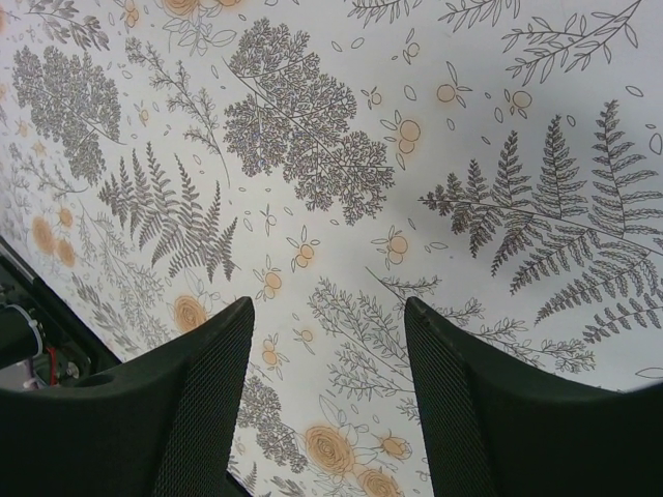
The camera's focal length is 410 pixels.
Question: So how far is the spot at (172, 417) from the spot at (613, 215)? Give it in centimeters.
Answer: 18

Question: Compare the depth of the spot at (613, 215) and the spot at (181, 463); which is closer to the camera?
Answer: spot at (181, 463)

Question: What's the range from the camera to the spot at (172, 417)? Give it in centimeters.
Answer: 8

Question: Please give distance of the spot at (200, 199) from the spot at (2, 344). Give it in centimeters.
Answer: 31

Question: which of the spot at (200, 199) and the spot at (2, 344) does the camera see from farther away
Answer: spot at (2, 344)

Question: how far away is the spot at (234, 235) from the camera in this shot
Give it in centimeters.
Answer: 28

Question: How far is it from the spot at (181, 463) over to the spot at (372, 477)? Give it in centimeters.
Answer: 23

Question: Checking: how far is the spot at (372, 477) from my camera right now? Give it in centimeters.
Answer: 28

